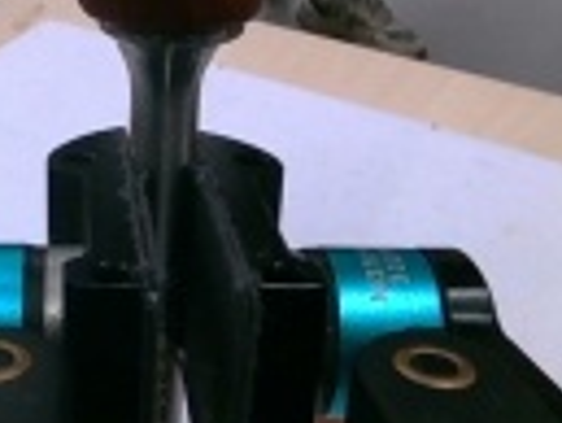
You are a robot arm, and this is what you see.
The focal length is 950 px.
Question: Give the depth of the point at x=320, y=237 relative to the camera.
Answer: around 17.5 in

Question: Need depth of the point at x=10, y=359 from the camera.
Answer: around 2.7 in

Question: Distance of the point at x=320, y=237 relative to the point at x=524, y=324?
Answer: around 3.6 in

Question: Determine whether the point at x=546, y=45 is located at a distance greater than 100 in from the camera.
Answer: no

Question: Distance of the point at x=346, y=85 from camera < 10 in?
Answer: no

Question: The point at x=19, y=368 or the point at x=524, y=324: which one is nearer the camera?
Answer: the point at x=19, y=368

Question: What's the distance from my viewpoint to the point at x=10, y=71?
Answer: around 21.2 in

